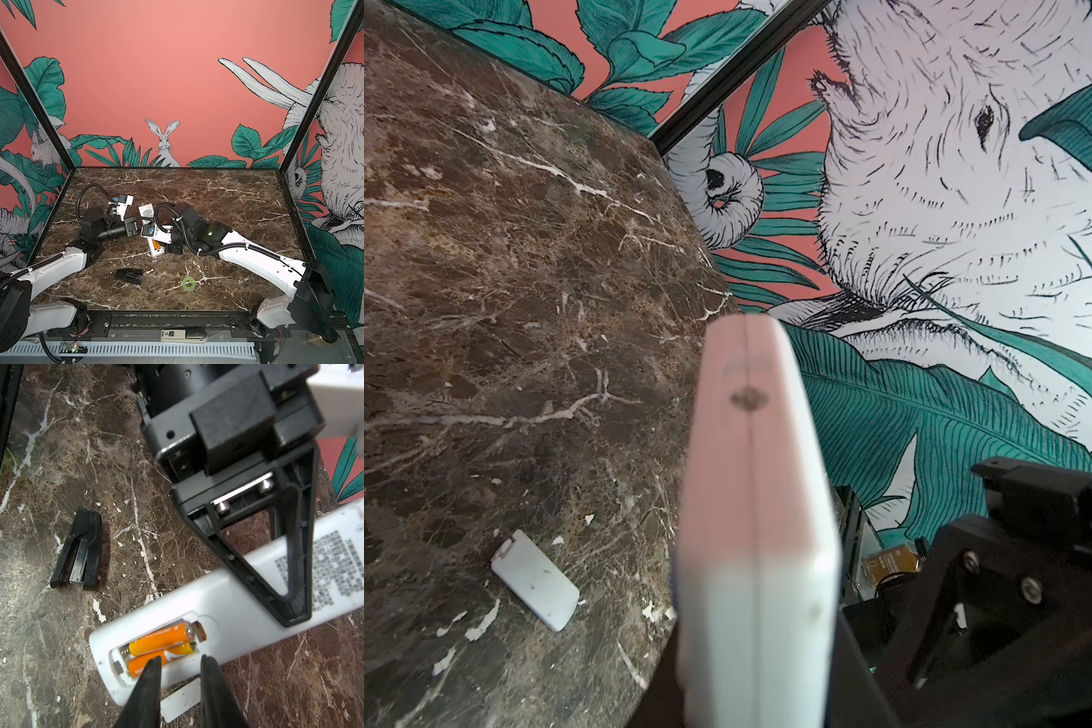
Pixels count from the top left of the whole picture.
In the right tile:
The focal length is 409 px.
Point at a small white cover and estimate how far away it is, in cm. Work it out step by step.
Location: (534, 580)
Endpoints: (501, 544), (571, 617)
Size in the image = sqrt((571 - 501)^2 + (617 - 544)^2) = 101 px
True size ≈ 6.2 cm
Distance = focal length * true size / size in the image = 409 * 6.2 / 101 = 25.1 cm
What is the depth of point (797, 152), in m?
0.733
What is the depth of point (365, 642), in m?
0.181
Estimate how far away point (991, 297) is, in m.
0.662
